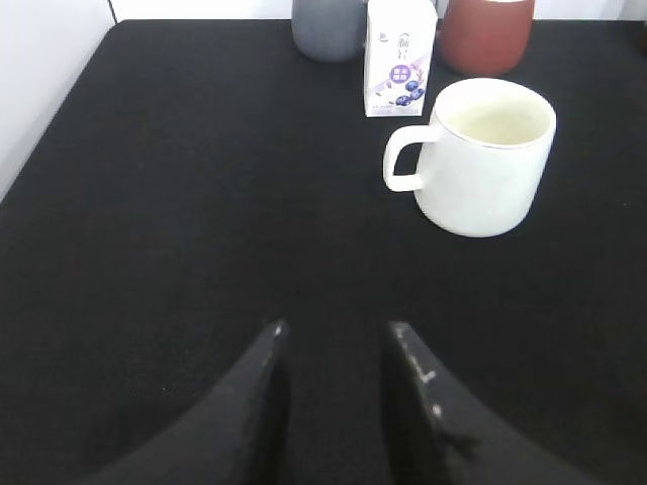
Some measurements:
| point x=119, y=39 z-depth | 576 millimeters. |
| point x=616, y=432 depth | 276 millimeters. |
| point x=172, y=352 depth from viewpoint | 308 millimeters. |
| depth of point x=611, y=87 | 511 millimeters. |
